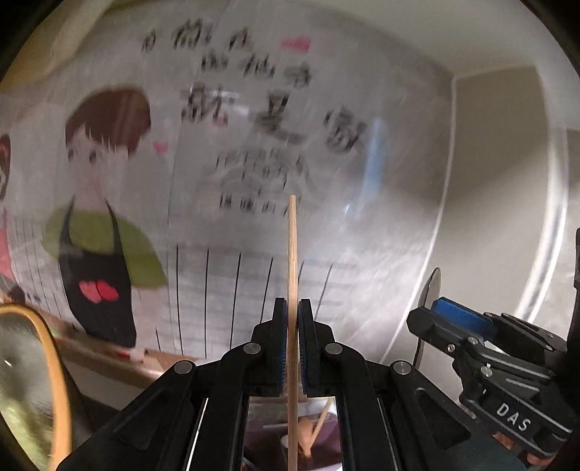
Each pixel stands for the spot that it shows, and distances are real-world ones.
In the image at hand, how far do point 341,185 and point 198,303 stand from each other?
0.816 ft

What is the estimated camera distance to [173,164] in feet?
0.739

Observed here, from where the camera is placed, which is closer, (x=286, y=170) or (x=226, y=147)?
(x=226, y=147)

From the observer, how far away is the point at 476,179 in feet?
0.787

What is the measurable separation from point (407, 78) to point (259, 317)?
0.433 m

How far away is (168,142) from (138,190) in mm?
70

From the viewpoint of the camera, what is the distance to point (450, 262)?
288 millimetres

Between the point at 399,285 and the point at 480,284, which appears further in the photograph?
the point at 399,285

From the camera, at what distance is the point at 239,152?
237mm

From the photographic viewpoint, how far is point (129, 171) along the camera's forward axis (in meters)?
0.214

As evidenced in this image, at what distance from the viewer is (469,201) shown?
0.257 m

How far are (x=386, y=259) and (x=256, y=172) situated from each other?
22.8 centimetres

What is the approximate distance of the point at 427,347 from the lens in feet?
0.987

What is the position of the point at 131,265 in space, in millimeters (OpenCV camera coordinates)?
(-219, 28, 249)

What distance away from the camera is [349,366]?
0.226 feet

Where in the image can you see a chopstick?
(292, 253)

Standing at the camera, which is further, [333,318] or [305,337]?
[333,318]

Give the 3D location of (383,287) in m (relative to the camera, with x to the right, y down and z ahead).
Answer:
(0.151, 0.070, 0.338)
